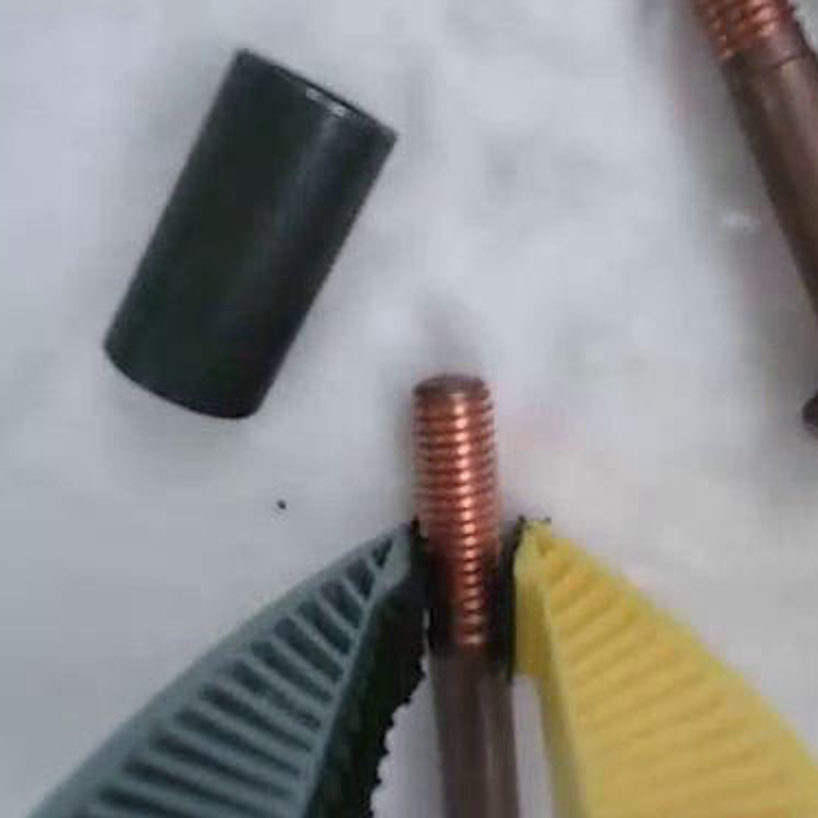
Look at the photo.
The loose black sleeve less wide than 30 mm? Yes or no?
Yes.
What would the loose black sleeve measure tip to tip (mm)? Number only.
36
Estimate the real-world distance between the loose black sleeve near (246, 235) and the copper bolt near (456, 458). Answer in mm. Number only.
34
